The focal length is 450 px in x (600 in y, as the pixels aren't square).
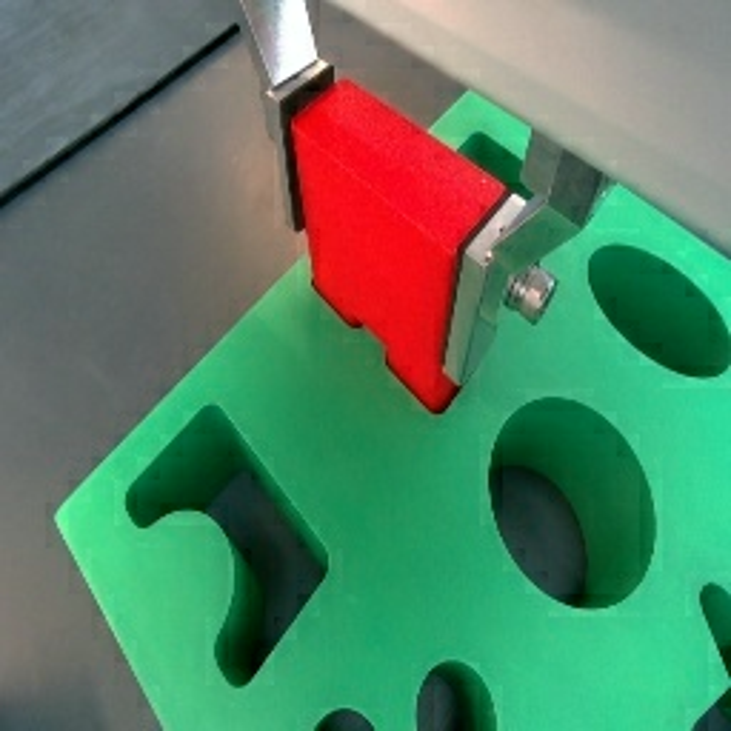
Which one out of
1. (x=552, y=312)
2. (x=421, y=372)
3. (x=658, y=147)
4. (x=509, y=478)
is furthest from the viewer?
(x=509, y=478)

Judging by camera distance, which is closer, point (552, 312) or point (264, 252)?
point (552, 312)

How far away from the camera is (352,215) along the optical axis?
0.131m

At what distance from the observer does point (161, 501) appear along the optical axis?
0.163m

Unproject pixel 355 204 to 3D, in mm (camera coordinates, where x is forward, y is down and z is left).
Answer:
(127, -35, 1)

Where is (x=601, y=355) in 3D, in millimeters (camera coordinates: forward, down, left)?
(163, -3, -90)

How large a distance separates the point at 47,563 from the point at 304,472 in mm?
123

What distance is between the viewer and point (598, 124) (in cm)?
6.7

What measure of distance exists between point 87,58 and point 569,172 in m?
0.305

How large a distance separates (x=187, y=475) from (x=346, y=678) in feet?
0.270

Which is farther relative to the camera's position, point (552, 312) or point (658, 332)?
point (658, 332)

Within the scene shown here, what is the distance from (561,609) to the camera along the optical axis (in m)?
0.130

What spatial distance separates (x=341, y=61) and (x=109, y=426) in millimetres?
235

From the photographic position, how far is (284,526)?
0.601ft

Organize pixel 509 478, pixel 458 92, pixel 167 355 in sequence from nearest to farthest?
pixel 509 478 → pixel 167 355 → pixel 458 92

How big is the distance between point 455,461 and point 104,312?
19.0 centimetres

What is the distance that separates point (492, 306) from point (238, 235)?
6.94 inches

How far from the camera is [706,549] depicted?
136 mm

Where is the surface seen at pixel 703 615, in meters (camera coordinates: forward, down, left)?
(0.129, 0.055, -0.101)

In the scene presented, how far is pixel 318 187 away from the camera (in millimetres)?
138

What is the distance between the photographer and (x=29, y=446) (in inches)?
7.99

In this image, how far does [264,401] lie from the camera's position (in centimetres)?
15.7

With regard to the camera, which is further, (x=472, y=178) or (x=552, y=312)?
(x=552, y=312)
